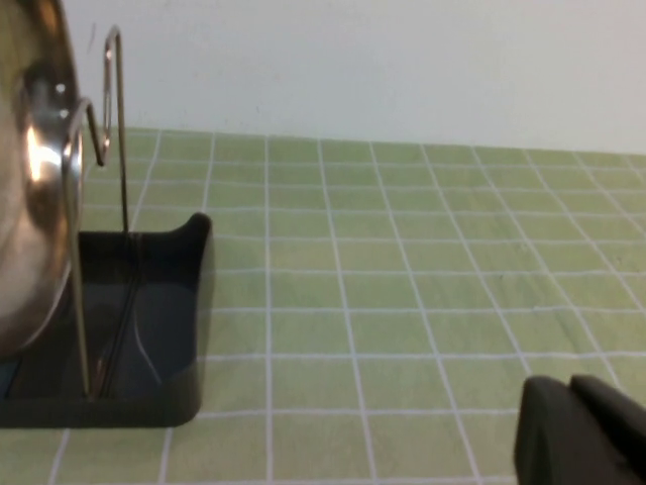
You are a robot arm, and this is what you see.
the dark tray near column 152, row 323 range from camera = 43 cm
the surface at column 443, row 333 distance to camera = 46 cm
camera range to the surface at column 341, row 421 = 38 cm
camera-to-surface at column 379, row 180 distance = 63 cm
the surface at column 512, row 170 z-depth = 68 cm
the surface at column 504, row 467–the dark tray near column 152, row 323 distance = 25 cm
